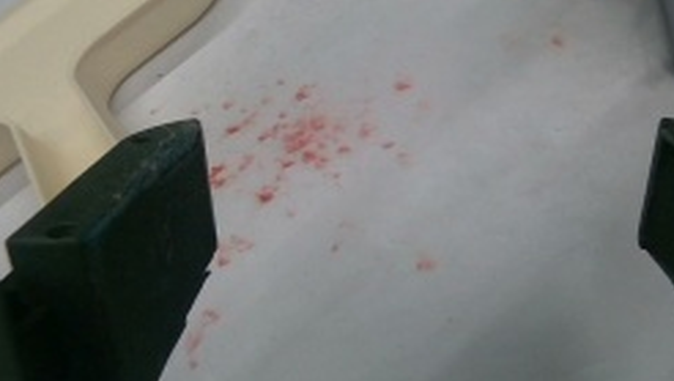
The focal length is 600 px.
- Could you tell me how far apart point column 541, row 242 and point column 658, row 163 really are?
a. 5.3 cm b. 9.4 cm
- a
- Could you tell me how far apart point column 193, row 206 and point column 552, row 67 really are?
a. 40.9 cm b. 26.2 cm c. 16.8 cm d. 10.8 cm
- d
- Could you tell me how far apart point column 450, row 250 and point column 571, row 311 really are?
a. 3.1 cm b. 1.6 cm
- a
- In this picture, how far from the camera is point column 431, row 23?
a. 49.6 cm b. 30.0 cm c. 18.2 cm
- c
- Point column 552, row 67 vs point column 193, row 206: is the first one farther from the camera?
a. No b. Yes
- b
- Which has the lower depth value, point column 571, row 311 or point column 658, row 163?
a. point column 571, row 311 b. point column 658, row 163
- b
